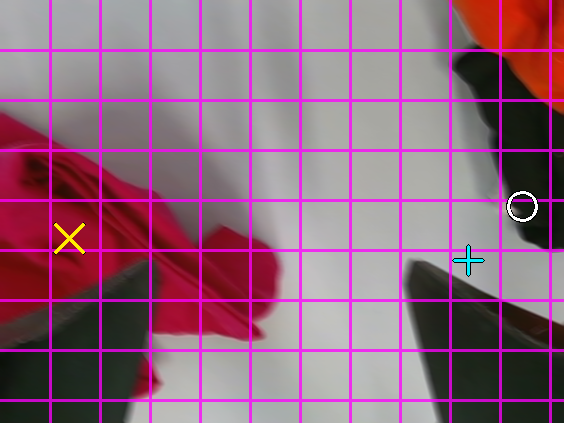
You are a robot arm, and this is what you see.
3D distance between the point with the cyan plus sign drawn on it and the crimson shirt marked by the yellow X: 0.27 metres
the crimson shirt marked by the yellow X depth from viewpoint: 0.28 metres
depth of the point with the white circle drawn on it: 0.26 metres
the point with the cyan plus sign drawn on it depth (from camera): 0.30 metres
